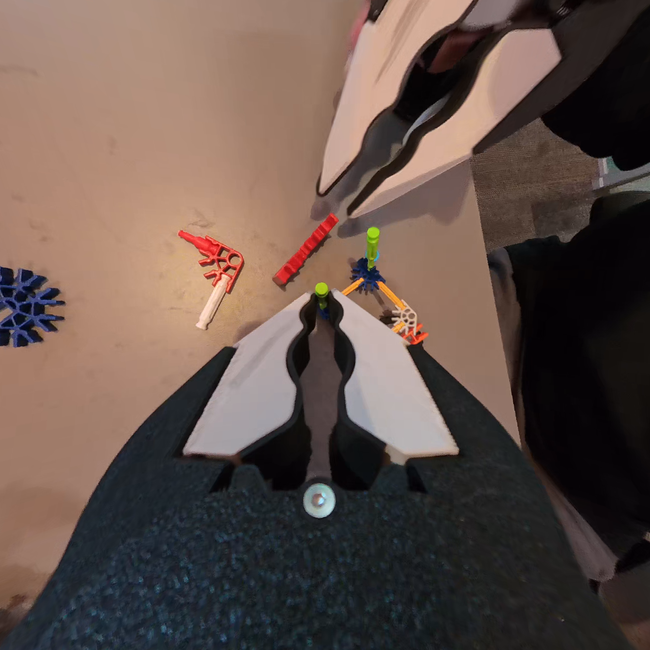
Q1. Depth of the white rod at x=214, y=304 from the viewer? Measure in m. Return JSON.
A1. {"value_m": 0.156}

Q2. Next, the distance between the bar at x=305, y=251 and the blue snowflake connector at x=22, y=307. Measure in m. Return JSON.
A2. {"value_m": 0.141}

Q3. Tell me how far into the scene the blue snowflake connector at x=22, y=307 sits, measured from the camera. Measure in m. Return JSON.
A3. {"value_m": 0.132}

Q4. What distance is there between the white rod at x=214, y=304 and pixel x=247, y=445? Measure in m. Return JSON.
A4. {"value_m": 0.109}

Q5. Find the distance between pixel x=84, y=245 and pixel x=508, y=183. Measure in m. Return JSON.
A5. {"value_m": 1.421}

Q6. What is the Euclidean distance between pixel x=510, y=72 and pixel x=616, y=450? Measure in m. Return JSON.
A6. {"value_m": 0.336}

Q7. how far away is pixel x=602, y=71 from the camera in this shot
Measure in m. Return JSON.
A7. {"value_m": 0.221}

